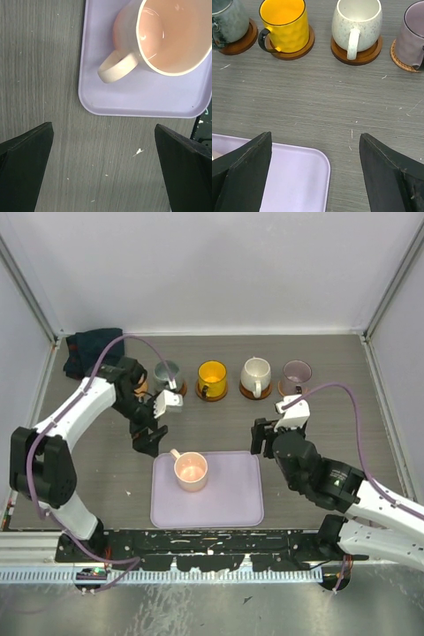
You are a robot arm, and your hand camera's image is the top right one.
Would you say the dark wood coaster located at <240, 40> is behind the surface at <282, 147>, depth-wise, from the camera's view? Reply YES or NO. YES
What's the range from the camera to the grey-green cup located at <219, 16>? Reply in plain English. Roughly 398 mm.
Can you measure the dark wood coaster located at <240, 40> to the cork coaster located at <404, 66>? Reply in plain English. Roughly 359 mm.
